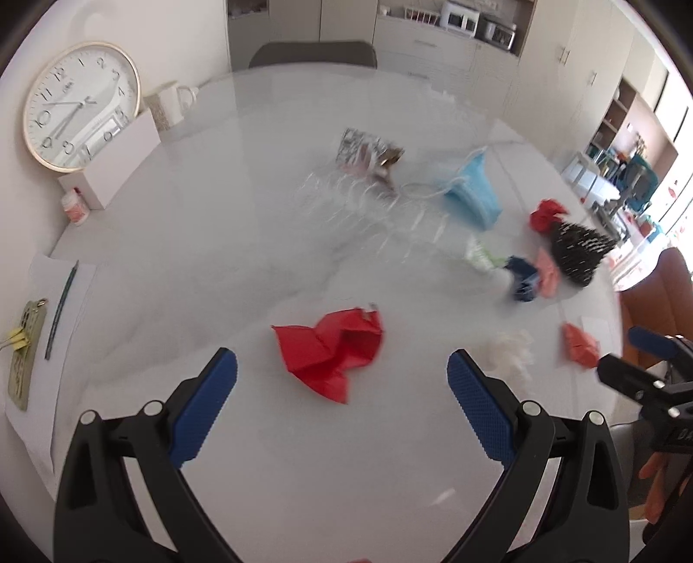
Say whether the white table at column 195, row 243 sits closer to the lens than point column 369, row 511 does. No
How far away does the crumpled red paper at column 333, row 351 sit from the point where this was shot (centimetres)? About 18.1 cm.
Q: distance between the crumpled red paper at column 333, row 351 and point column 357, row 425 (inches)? Around 2.6 in, point to point.
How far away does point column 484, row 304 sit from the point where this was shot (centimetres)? Somewhere near 25.2 cm.
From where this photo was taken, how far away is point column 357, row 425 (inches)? The depth is 7.4 in.
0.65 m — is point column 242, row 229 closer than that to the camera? Yes
